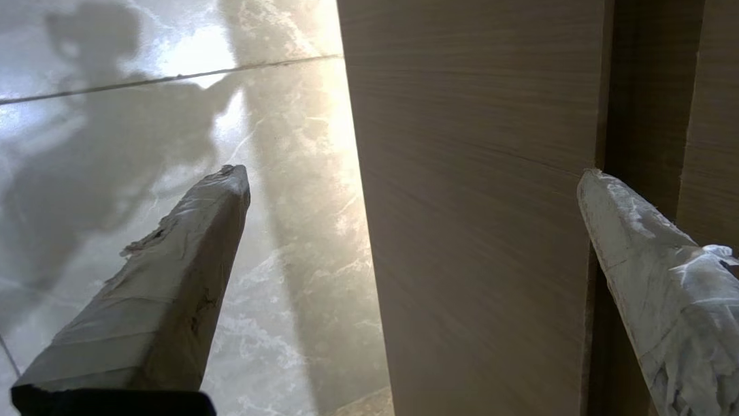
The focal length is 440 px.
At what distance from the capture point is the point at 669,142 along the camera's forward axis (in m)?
0.15

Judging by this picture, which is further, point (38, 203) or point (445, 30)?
point (38, 203)

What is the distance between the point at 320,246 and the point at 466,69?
17.42 inches

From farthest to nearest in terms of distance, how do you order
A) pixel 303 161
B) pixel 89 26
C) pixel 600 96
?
1. pixel 303 161
2. pixel 89 26
3. pixel 600 96

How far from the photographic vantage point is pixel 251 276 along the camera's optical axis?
607mm

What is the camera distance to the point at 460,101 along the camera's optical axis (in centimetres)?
24.0

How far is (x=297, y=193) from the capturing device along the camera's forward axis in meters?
0.60

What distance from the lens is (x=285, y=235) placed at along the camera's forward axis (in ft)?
2.00

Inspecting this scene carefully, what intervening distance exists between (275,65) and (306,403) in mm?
517

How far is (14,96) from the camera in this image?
45.6 cm

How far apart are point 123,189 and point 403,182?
363 mm

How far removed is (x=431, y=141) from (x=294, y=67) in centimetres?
33.2

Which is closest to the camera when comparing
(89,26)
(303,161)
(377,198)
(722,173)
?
(722,173)

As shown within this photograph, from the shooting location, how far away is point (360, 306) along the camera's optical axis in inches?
27.23

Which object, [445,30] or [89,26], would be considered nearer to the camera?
[445,30]

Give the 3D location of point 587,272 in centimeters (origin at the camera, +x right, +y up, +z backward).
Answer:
(8.8, -2.6, -17.7)

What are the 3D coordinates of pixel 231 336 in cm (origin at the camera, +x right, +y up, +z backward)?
(-19.4, -18.1, -62.4)

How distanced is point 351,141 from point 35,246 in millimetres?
390

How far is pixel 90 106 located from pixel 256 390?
446 mm

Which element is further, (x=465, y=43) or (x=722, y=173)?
(x=465, y=43)

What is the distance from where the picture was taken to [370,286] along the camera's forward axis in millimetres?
688

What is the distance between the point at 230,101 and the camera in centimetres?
53.5

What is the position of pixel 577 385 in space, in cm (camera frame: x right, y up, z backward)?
(9.7, -8.3, -20.4)
